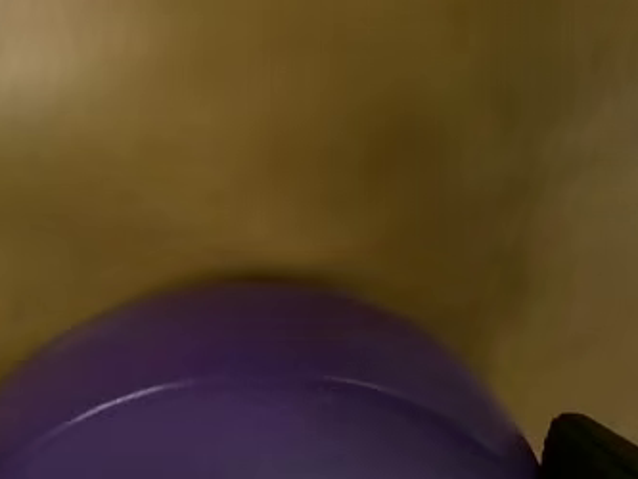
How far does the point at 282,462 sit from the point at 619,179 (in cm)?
6.0

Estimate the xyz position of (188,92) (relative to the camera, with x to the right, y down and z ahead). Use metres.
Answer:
(-0.015, -0.017, 0.087)

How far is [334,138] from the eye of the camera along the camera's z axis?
0.307ft

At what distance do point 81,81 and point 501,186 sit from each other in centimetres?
5.5

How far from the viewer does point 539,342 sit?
0.112 m

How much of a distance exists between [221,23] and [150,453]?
4.8cm

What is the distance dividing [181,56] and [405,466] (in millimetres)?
51

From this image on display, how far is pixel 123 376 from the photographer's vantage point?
2.91 inches

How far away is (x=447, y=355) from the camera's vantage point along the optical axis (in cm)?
9.1

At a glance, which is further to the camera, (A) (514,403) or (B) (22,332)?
(A) (514,403)

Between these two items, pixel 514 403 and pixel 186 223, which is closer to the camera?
pixel 186 223

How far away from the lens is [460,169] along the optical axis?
0.324 ft

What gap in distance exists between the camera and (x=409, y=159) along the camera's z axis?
9.7cm

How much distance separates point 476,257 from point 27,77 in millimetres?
62

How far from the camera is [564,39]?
3.75 inches

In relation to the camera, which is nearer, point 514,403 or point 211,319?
point 211,319

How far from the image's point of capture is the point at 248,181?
93 mm

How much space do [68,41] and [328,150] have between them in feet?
0.111

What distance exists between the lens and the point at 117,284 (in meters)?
0.094

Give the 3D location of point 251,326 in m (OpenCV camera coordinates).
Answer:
(-0.007, 0.009, 0.080)

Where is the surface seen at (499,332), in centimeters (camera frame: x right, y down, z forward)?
(2.5, 1.3, 11.0)
